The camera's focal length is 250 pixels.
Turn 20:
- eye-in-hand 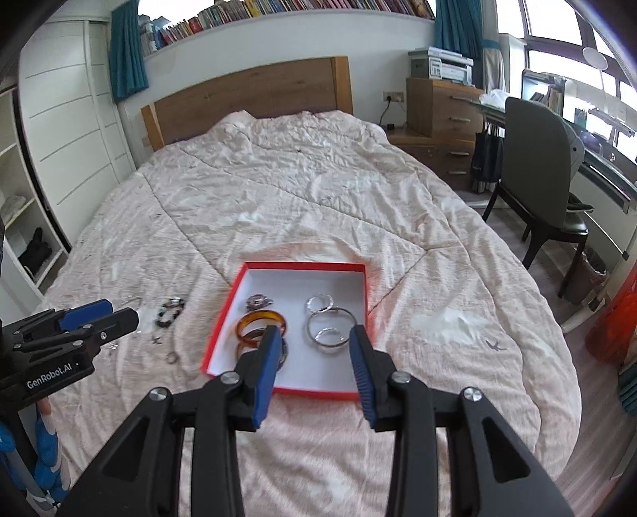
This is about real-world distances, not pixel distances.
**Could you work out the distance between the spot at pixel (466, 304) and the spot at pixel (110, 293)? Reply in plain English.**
Around 73.7 centimeters.

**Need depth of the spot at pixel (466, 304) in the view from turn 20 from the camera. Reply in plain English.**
The camera is 31.9 centimeters from the spot at pixel (466, 304) in the view from turn 20.

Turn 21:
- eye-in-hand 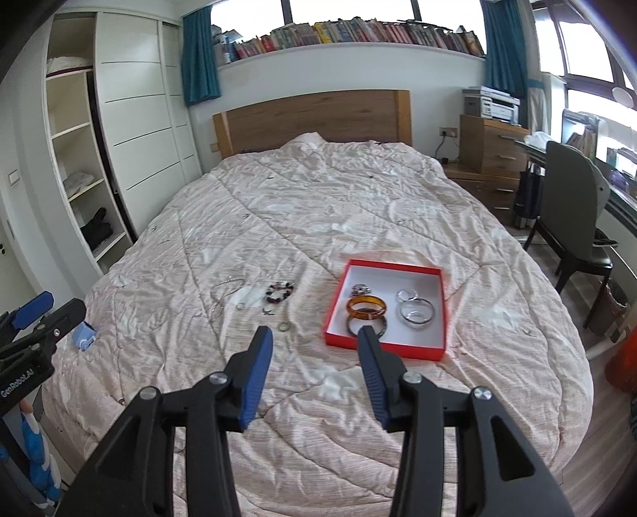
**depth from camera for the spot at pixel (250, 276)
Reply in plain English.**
Maybe 57.4 centimeters.

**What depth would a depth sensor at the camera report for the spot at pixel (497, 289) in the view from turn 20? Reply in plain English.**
Its depth is about 32.5 centimeters.

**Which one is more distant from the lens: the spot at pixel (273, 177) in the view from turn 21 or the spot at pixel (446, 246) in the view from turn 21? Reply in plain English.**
The spot at pixel (273, 177) in the view from turn 21 sits farther back.

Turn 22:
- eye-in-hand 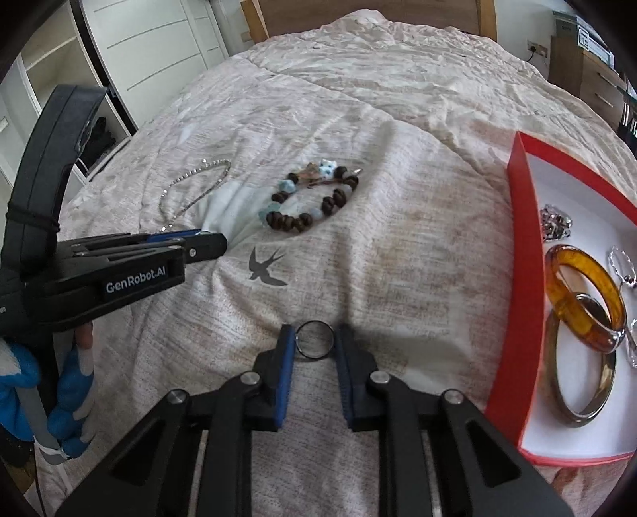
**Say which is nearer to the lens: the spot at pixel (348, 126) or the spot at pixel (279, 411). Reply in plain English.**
Pretty sure it's the spot at pixel (279, 411).

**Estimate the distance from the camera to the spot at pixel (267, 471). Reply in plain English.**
7.8 centimeters or so.

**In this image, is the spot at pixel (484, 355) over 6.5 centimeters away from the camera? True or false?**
True

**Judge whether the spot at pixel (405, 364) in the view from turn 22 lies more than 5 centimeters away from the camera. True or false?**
True

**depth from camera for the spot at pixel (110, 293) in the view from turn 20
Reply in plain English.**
That's 43.3 centimeters.

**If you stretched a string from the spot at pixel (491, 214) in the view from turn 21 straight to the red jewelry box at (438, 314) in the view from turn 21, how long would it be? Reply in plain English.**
Roughly 51.1 centimeters in a straight line.

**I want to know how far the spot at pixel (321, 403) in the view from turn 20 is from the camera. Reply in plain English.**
It's roughly 26.0 centimeters from the lens.

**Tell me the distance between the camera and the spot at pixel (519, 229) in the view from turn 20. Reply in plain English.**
I'd say 124.9 centimeters.

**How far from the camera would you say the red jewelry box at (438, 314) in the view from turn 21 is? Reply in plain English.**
Approximately 41.6 centimeters.

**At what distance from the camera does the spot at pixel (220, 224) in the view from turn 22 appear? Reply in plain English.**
Approximately 16.0 centimeters.

